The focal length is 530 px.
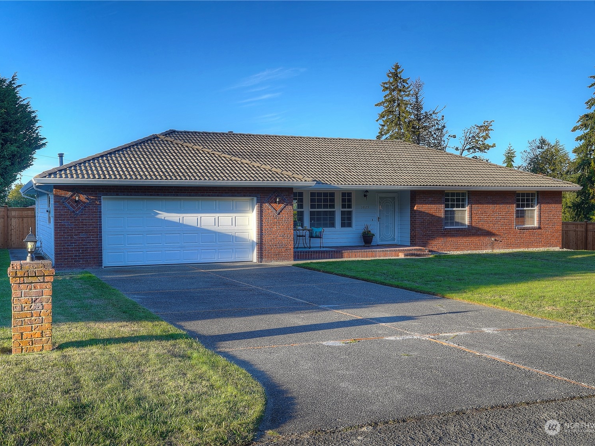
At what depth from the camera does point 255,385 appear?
497 cm

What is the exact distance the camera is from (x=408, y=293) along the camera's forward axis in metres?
11.0

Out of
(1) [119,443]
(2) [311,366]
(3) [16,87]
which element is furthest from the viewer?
(3) [16,87]

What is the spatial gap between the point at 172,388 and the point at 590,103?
1475 inches

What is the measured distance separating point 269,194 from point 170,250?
360 cm

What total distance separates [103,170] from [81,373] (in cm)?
1142

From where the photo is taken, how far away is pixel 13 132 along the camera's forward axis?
109ft

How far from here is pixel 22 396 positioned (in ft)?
14.7

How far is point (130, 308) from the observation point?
28.7 feet

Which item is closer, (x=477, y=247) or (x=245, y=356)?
(x=245, y=356)

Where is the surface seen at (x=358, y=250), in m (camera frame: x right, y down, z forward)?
(2.17, 0.96, 18.97)

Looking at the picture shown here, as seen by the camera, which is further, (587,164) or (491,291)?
(587,164)

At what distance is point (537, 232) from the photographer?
877 inches

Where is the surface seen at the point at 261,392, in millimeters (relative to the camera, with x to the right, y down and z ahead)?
(-321, 1525, 4807)

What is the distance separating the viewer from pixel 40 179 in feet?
46.7

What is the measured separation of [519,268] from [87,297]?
452 inches

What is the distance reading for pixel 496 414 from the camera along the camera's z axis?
4.41 meters

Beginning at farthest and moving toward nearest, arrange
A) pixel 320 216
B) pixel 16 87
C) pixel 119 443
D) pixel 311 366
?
pixel 16 87 → pixel 320 216 → pixel 311 366 → pixel 119 443

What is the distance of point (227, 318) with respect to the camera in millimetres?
8262

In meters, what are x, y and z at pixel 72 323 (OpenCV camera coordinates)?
(-3.12, 1.40, 7.36)

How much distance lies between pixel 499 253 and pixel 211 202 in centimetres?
1118

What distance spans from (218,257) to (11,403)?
41.9ft
